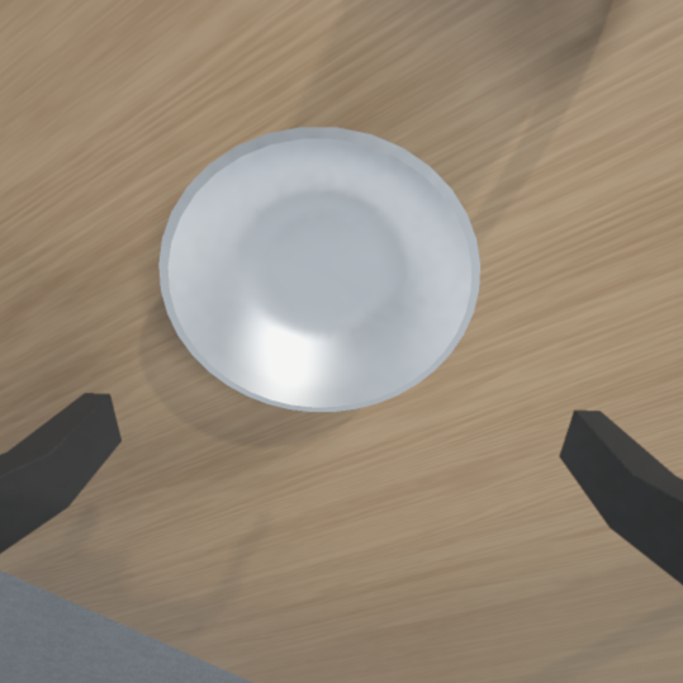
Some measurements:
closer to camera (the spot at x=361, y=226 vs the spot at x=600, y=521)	spot at x=361, y=226
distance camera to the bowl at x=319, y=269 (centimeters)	17
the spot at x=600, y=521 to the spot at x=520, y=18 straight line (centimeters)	33
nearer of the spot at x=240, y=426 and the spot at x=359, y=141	spot at x=359, y=141
